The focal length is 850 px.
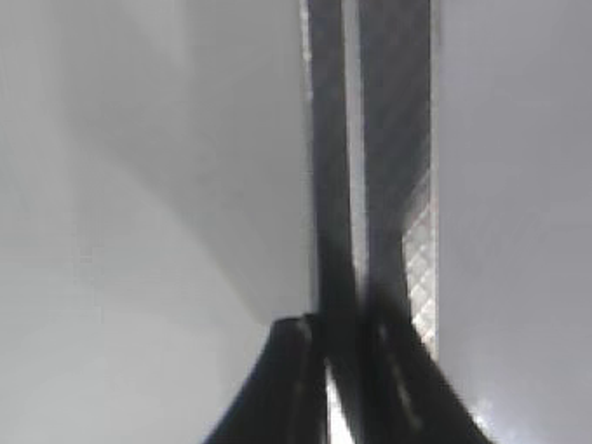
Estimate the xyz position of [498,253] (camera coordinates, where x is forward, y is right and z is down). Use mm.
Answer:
(153, 36, 6)

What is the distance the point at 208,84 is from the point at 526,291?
0.225ft

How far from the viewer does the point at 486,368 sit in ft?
0.537

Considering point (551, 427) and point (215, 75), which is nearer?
point (215, 75)

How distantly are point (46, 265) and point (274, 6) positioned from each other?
0.206 ft

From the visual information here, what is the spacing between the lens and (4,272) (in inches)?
6.21

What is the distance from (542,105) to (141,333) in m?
0.083

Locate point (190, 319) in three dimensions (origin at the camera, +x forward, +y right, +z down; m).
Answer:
(0.161, -0.019, 0.018)

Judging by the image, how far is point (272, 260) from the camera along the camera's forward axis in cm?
15.6

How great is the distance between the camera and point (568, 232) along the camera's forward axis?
0.496 ft

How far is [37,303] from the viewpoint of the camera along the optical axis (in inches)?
6.31

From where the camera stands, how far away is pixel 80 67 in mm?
141

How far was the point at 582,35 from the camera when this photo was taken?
0.136 metres

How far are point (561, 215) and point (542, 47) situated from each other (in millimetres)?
31

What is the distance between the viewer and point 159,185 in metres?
0.150

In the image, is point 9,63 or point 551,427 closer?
point 9,63

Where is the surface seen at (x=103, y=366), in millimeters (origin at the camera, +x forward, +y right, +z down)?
(166, -36, 27)

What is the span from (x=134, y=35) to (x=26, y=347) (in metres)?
0.064

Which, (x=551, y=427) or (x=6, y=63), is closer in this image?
(x=6, y=63)

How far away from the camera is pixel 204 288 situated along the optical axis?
158 millimetres

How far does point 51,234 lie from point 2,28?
0.121ft
